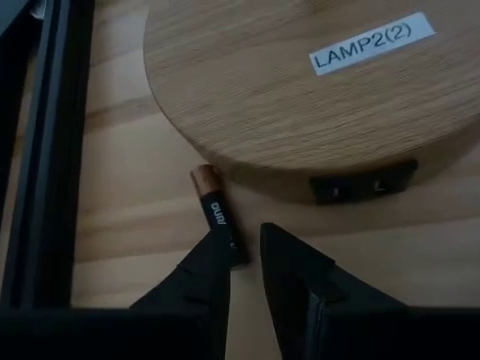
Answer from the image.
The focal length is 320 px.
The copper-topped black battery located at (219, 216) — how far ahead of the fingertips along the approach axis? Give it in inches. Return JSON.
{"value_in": 0.6}
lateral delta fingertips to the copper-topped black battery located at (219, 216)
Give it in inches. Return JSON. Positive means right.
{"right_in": -0.3}
